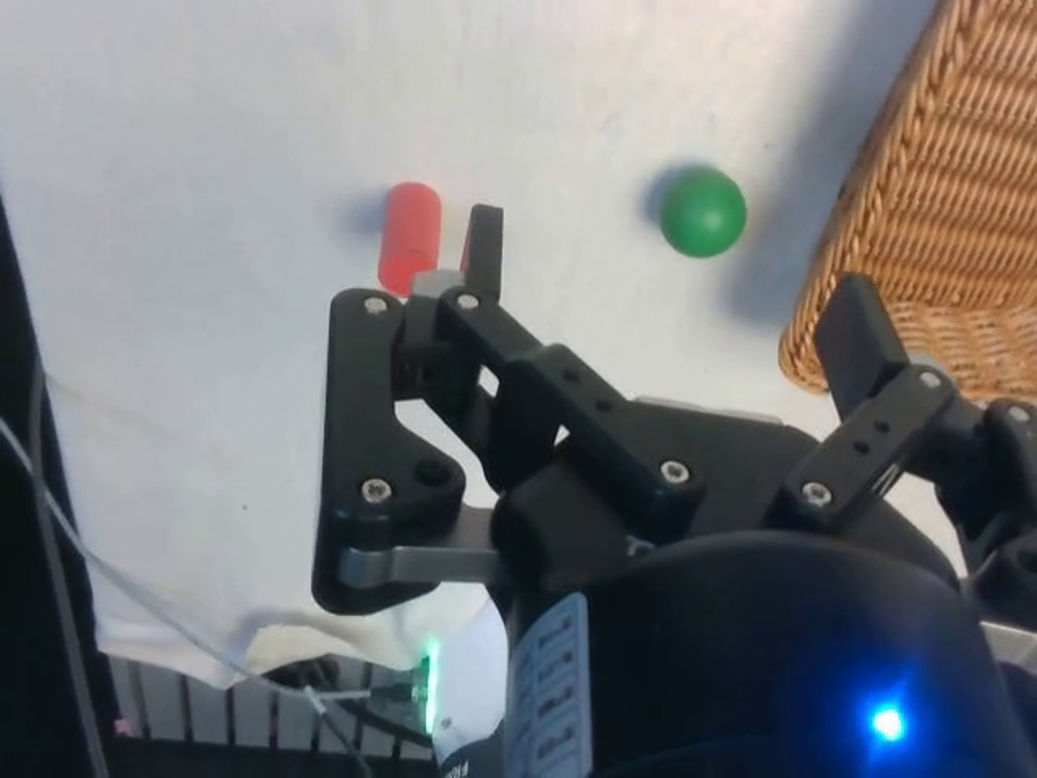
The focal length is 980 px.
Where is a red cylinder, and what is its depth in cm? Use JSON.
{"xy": [412, 227], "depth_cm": 48.3}
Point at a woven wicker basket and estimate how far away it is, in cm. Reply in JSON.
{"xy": [934, 218], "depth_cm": 50.7}
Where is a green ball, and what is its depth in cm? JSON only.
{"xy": [704, 203], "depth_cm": 47.9}
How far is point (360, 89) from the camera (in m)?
0.475
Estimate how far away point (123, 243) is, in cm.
54.1
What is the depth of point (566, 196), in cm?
51.7
